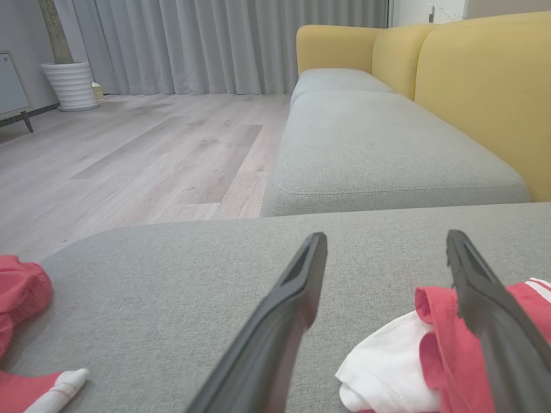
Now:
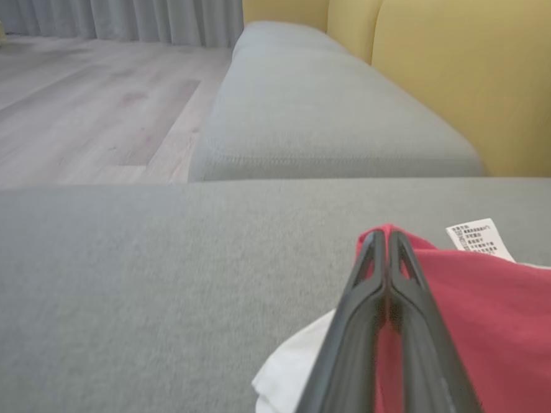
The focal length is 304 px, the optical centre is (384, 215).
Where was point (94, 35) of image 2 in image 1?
[173, 91]
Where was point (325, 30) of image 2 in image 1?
[370, 72]
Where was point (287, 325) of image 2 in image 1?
[357, 333]
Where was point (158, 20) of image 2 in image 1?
[225, 74]
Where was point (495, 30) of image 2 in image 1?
[532, 62]
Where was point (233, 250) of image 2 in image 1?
hidden
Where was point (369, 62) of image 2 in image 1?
[413, 98]
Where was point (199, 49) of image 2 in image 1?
[259, 97]
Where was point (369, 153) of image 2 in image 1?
[417, 185]
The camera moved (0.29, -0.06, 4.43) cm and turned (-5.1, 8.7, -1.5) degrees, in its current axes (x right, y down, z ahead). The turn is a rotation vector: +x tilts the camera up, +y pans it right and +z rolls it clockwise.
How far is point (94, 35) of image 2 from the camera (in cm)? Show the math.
Same point in image 1: (173, 91)
Lens distortion: too large to triangulate
Depth: about 262.2 cm
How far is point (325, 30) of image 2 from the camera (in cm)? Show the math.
Same point in image 1: (370, 72)
Lens distortion: small
With the camera's turn undone = (370, 72) rotated by (5.1, -8.7, 1.5) degrees = (326, 33)
Parallax in y = 33 - 30 = 3 px, too small to triangulate
Depth: about 238.4 cm
